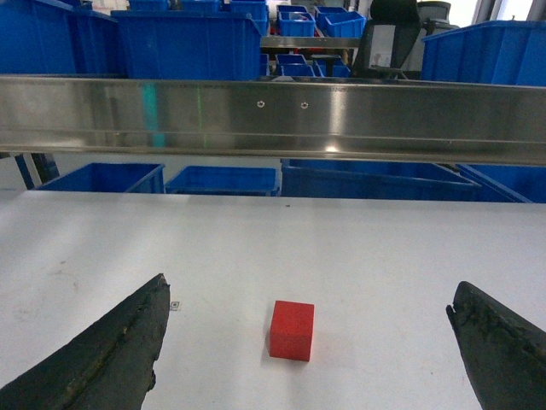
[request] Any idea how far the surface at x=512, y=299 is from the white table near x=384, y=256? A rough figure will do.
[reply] Approximately 14 centimetres.
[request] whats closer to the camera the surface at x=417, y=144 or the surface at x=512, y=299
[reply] The nearer one is the surface at x=512, y=299.
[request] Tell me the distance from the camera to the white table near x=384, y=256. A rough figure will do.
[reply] Estimated at 43 centimetres.
